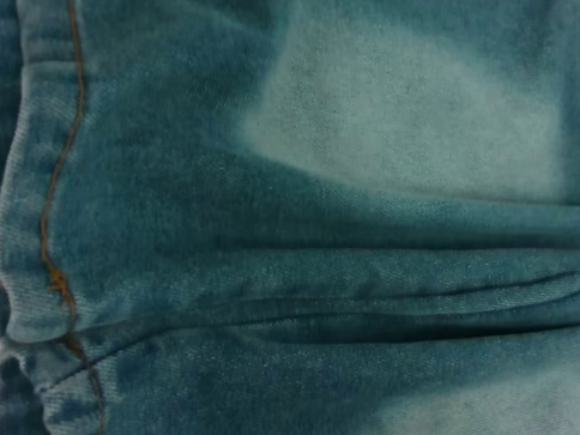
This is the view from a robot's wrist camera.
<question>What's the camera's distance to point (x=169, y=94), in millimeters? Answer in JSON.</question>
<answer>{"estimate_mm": 215}</answer>
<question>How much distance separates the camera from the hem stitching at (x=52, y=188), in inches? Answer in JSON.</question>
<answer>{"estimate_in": 7.3}</answer>
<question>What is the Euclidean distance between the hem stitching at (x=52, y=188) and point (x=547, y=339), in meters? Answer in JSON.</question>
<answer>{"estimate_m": 0.182}</answer>
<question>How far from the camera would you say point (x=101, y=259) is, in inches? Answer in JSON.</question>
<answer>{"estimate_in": 7.5}</answer>
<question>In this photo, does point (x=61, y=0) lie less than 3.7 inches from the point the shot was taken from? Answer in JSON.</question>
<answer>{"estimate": false}</answer>
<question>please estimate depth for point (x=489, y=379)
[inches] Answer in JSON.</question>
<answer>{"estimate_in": 10.1}</answer>
